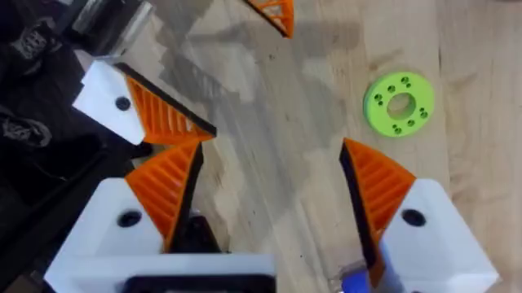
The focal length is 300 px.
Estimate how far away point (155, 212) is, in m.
0.124
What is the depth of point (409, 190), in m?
0.131
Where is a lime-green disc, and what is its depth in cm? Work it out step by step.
Position in the image: (404, 84)
Endpoints: (364, 104), (433, 104)
Size in pixels = 433 − 364 = 69 px
Physical size ≈ 8.9 cm
Depth = focal length × physical size ÷ size in pixels = 300 × 8.9 ÷ 69 = 38.7 cm
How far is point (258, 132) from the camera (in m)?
0.421
